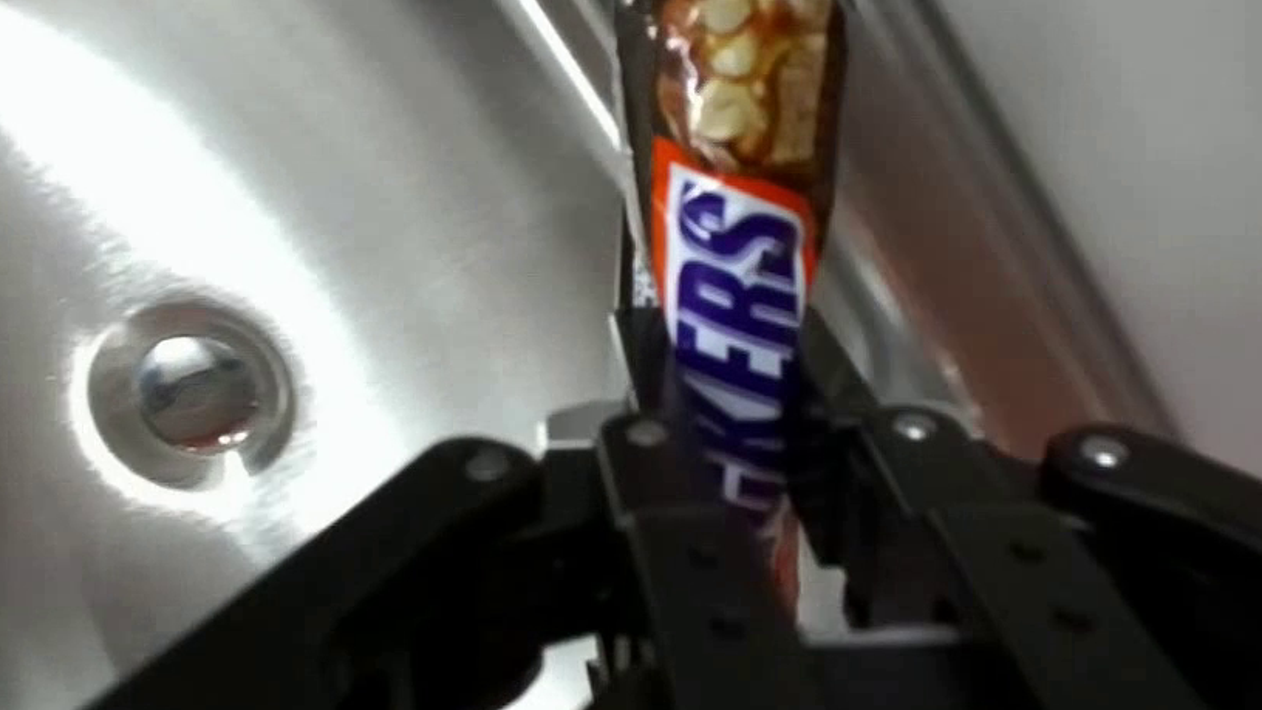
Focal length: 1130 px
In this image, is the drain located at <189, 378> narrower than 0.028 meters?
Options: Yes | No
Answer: No
